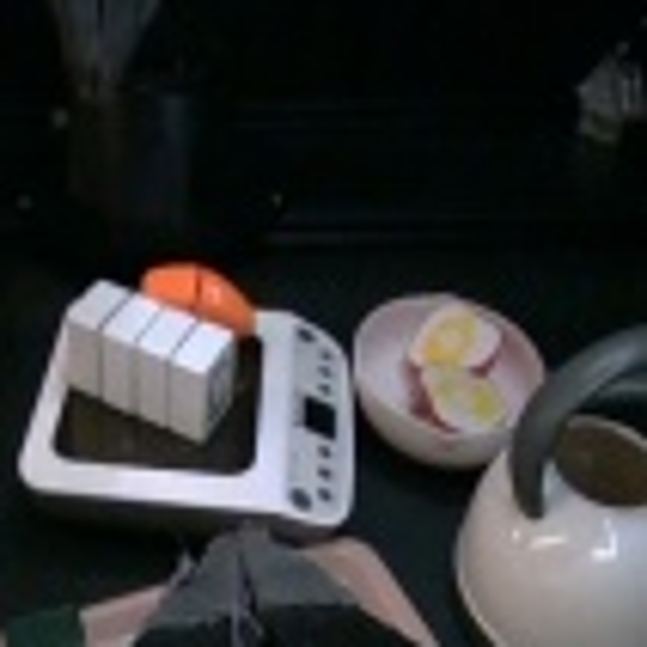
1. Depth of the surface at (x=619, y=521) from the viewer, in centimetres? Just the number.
45
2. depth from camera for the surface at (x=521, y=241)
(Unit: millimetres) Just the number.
775
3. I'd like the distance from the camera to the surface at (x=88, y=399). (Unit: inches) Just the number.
21
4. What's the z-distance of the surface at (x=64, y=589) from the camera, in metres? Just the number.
0.49
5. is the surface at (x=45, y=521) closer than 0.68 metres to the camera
Yes
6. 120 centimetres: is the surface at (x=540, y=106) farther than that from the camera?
No
